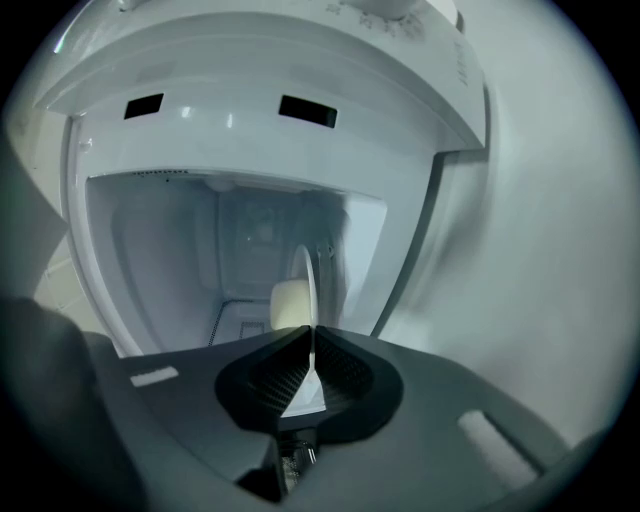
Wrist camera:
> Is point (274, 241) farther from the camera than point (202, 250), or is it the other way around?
Point (274, 241)
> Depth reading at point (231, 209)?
289 millimetres
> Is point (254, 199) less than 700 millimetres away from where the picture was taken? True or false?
True
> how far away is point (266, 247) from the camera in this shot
339 millimetres
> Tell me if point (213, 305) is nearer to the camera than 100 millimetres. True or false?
False
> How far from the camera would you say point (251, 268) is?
345 millimetres
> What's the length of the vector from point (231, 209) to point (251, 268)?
144 millimetres
